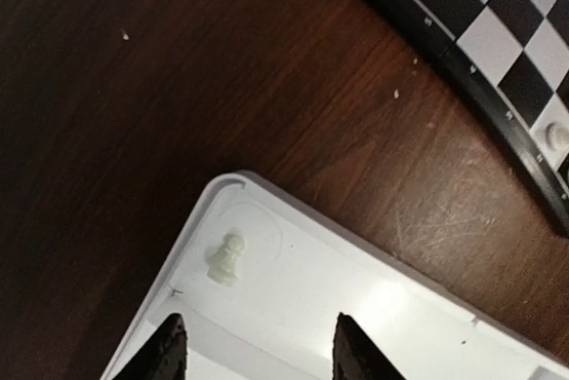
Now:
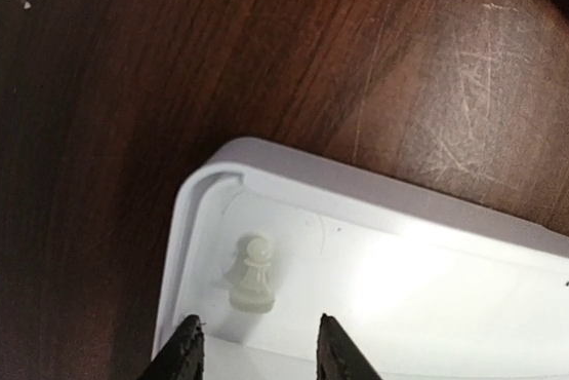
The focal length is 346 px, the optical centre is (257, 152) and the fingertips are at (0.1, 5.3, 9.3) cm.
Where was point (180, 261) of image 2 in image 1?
[187, 237]
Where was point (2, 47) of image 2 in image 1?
[97, 58]
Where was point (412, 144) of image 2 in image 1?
[353, 202]
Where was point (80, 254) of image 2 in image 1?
[106, 220]
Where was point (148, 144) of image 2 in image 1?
[183, 158]
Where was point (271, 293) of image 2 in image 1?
[235, 275]
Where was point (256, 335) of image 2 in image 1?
[215, 308]
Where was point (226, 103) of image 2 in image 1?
[241, 146]
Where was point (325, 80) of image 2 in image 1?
[307, 149]
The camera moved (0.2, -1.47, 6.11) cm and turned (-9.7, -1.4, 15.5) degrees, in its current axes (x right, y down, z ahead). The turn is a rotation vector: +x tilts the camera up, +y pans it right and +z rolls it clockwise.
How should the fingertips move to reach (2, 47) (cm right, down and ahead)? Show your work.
In image 1: (97, 58)
Lens distortion: too large to triangulate
Estimated depth ≈ 11.2 cm
Right of the camera ≈ -10.6 cm
Down from the camera ≈ -4.3 cm
From the fingertips = (right, down, depth) - fingertips = (-10.6, -4.3, 11.2) - (0.1, 5.3, 9.3) = (-10.7, -9.6, 1.9) cm
Would closing now pinch that exact spot? no
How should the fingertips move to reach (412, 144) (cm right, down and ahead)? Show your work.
In image 1: (353, 202)
Lens distortion: too large to triangulate
Estimated depth ≈ 10.8 cm
Right of the camera ≈ 5.2 cm
Down from the camera ≈ -0.3 cm
From the fingertips = (right, down, depth) - fingertips = (5.2, -0.3, 10.8) - (0.1, 5.3, 9.3) = (5.1, -5.6, 1.5) cm
Would closing now pinch that exact spot? no
